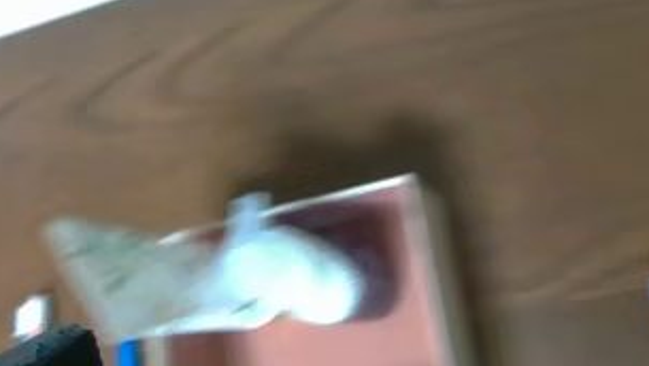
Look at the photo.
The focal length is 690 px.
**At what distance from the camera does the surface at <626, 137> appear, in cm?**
47.4 centimetres

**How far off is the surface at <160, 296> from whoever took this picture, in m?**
0.397 metres

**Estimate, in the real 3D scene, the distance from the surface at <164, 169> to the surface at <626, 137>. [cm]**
38.0 centimetres

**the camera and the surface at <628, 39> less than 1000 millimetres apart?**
yes

